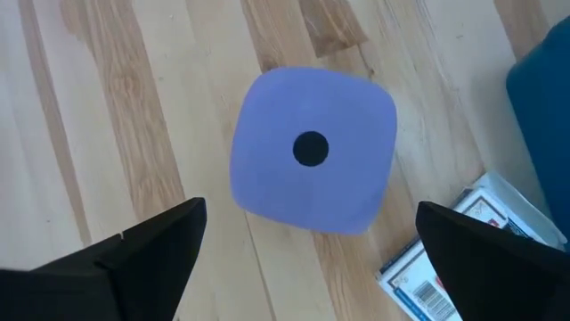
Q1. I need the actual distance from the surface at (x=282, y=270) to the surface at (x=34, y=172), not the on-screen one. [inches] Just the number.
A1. 9.1

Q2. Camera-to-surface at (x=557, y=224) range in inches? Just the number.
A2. 7.5

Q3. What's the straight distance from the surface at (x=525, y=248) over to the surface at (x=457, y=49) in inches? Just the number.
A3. 7.2

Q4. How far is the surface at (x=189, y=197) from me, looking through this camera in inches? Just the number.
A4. 9.0

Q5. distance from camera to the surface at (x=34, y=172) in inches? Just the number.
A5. 9.8

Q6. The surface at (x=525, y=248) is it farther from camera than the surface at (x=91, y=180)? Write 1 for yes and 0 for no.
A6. 0

